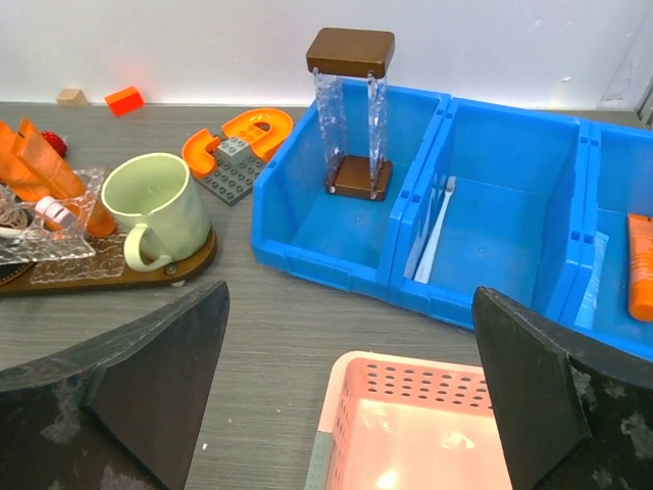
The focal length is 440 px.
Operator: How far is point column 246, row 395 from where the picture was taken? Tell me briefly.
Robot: I'd estimate 42.2 cm.
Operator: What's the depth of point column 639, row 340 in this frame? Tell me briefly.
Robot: I'd say 40.8 cm.
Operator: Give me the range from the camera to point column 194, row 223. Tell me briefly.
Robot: Depth: 46.9 cm.
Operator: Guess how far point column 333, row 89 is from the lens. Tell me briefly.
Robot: That's 48.5 cm.
